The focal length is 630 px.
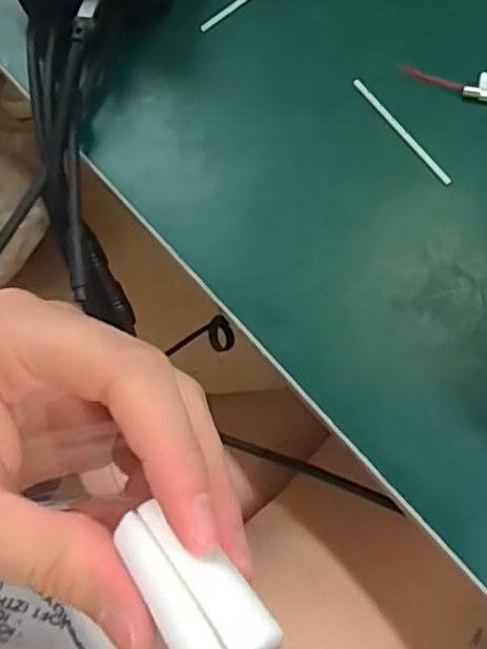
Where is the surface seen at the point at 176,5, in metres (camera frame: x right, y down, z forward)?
(-0.030, -0.146, 0.273)

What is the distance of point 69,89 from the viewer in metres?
0.257

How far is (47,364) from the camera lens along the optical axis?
157 millimetres

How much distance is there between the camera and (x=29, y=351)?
0.519ft

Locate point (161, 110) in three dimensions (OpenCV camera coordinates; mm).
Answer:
(-35, -95, 270)

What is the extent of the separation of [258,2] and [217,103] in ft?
0.176

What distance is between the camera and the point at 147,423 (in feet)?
0.472

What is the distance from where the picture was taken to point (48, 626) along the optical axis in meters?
0.336

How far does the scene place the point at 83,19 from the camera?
244 millimetres

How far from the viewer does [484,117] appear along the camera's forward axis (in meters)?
0.242

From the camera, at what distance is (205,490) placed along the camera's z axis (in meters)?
0.145

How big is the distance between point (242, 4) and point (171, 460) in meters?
0.218

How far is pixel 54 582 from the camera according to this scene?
0.500 feet

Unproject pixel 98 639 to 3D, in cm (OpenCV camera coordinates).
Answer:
(-7.0, 15.5, 35.0)
